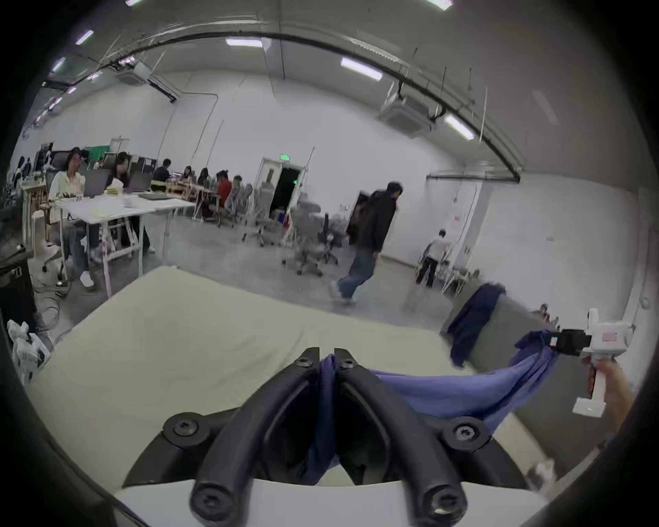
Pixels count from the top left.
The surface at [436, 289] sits 5.40 m from the camera.
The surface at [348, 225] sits 6.80 m from the camera.
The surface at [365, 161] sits 6.23 m from the camera.
